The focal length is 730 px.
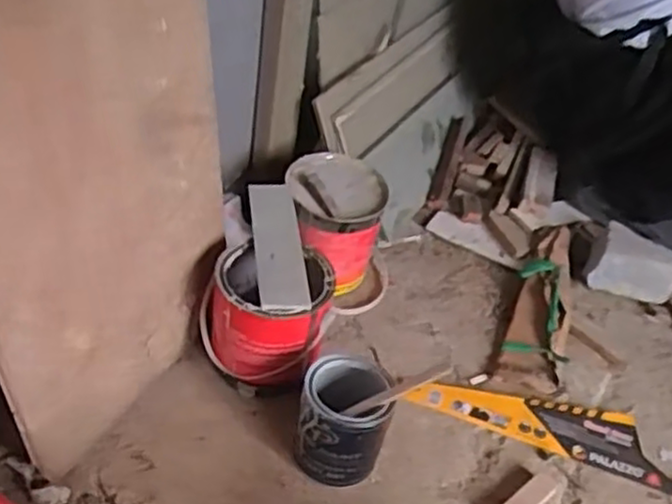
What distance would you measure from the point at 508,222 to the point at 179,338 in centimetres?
63.9

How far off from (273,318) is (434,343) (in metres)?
0.316

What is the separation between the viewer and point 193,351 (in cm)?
99.8

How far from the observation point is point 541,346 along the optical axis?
108.7 centimetres

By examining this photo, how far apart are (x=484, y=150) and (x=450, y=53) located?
208 mm

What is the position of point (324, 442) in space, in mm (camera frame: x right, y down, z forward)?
(-13, 217, 818)

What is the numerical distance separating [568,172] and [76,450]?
3.270ft

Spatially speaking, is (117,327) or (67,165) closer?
(67,165)

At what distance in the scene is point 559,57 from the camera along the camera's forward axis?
1.331 metres

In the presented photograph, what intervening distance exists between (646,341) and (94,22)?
0.927 metres

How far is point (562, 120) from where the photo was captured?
55.20 inches

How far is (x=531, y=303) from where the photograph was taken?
3.834 ft

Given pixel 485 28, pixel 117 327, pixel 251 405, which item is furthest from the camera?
pixel 485 28

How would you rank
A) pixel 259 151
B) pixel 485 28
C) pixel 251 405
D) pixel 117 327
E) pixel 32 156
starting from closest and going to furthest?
pixel 32 156
pixel 117 327
pixel 251 405
pixel 259 151
pixel 485 28

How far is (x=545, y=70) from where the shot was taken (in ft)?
4.537

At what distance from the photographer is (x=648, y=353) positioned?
1.148m

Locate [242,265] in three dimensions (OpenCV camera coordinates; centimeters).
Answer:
(-12.8, 1.9, 99.1)

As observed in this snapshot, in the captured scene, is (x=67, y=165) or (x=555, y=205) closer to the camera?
(x=67, y=165)

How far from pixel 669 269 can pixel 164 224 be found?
2.620 feet

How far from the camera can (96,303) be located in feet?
2.611

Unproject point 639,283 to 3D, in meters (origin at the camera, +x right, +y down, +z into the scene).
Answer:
(0.478, 0.053, 1.207)

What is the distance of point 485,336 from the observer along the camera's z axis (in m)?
1.121

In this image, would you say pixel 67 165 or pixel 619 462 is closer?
pixel 67 165
